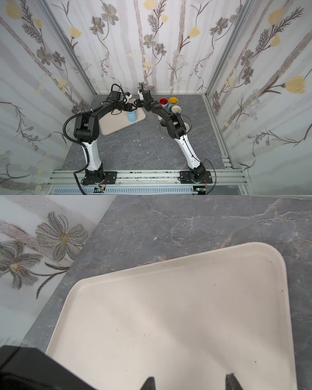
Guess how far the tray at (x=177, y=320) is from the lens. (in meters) Around 0.234 m.
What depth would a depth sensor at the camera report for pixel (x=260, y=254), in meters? Around 0.190 m.
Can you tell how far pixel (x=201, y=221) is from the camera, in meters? Around 0.272 m.
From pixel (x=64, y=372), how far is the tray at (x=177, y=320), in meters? Around 0.133 m.
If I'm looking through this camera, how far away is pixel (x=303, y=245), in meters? Around 0.169 m.
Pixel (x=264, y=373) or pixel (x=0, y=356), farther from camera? Pixel (x=264, y=373).
